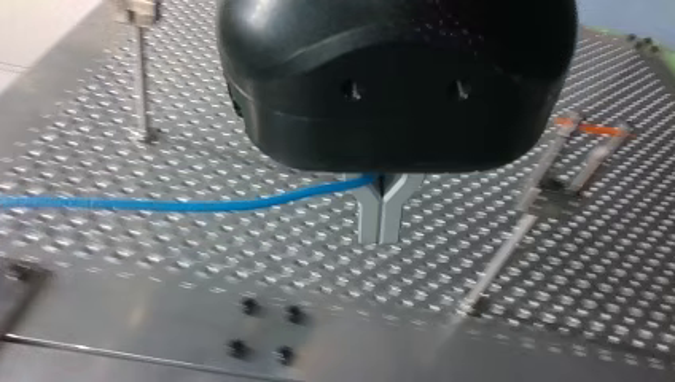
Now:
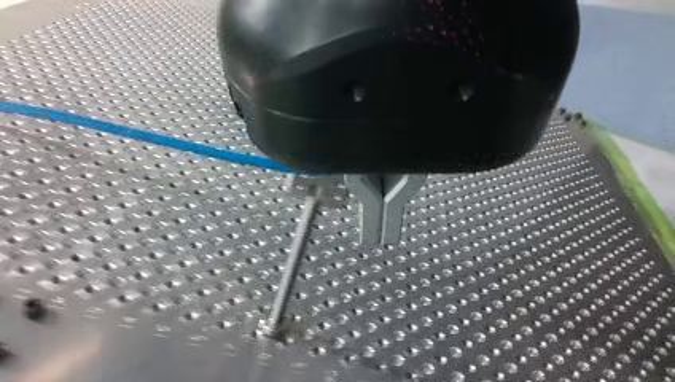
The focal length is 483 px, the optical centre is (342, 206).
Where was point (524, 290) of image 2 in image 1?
[652, 242]
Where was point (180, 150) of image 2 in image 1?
hidden
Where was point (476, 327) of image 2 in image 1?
[624, 283]
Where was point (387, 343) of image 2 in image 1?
[561, 308]
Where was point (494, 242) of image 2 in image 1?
[615, 197]
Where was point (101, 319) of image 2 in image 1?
[342, 315]
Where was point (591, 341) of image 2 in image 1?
out of view
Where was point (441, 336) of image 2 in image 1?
[600, 296]
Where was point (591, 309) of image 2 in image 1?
out of view
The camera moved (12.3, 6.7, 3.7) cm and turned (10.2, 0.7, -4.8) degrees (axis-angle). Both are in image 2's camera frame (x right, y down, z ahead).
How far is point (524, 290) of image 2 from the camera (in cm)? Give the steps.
In image 1: (652, 242)
Lens distortion: small
Without the rotation = (652, 242) rotated by (-10.2, -0.7, 4.8) degrees = (646, 357)
Parallax in x = 646 − 524 = 122 px
Pixels from centre = 646 − 342 = 304 px
Depth = (focal length × move right − pixels from centre × move ahead) / parallax = (483 × 12.3 − 304 × 3.7) / 122 = (5940.9 − 1124.8) / 122 = 4816.1 / 122 = 39.5 cm
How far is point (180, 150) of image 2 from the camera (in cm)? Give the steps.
In image 1: hidden, so can't triangulate
Depth ≈ 42.5 cm
